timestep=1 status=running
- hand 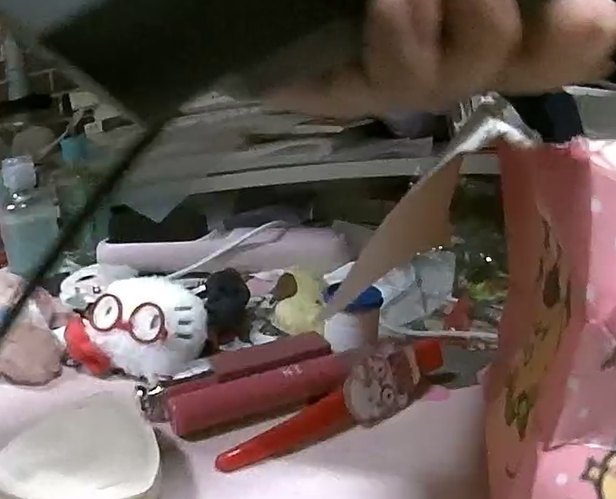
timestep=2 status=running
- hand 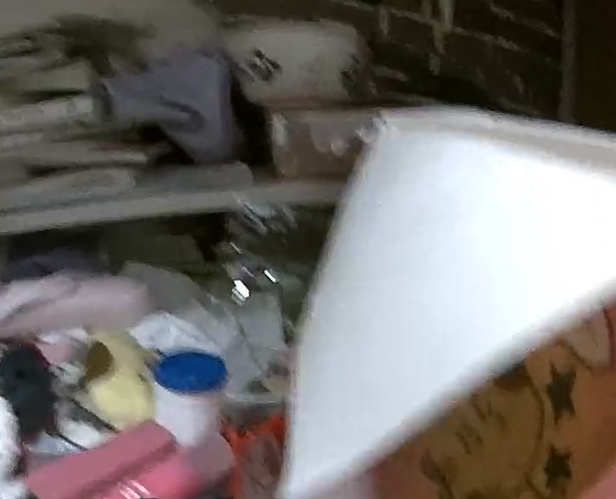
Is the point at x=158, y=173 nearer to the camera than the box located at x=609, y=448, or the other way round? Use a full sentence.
The nearer to the camera, of the box located at x=609, y=448 and the point at x=158, y=173, is the box located at x=609, y=448.
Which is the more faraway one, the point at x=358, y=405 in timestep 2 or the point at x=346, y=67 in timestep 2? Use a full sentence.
Between the point at x=358, y=405 in timestep 2 and the point at x=346, y=67 in timestep 2, the greater distance from the camera belongs to the point at x=346, y=67 in timestep 2.
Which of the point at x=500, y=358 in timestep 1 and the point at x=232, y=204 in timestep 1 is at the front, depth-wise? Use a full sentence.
Of the point at x=500, y=358 in timestep 1 and the point at x=232, y=204 in timestep 1, the one in front from the camera's view is the point at x=500, y=358 in timestep 1.
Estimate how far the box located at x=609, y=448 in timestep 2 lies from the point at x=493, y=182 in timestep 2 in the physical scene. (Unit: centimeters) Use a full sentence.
The distance separating the point at x=493, y=182 in timestep 2 and the box located at x=609, y=448 in timestep 2 is roughly 5.9 cm.
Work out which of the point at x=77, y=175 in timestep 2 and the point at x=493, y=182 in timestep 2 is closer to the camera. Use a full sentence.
Between the point at x=77, y=175 in timestep 2 and the point at x=493, y=182 in timestep 2, the lens is nearest to the point at x=493, y=182 in timestep 2.
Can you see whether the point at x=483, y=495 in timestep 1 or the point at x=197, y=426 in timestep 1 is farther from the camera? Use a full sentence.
Between the point at x=483, y=495 in timestep 1 and the point at x=197, y=426 in timestep 1, the one lying at greater depth is the point at x=197, y=426 in timestep 1.
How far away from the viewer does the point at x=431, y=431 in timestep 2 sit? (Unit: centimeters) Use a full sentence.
From where the picture was taken, the point at x=431, y=431 in timestep 2 is about 16.4 cm away.
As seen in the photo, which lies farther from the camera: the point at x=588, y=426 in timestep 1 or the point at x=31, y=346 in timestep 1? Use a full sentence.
Of the point at x=588, y=426 in timestep 1 and the point at x=31, y=346 in timestep 1, the more remote from the camera is the point at x=31, y=346 in timestep 1.
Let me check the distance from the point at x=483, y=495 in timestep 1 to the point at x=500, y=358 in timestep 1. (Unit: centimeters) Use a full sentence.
A straight line from the point at x=483, y=495 in timestep 1 to the point at x=500, y=358 in timestep 1 would be 6.4 cm long.
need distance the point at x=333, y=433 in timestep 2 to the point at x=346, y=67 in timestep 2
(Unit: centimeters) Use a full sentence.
The point at x=333, y=433 in timestep 2 and the point at x=346, y=67 in timestep 2 sit about 35.0 cm from each other.
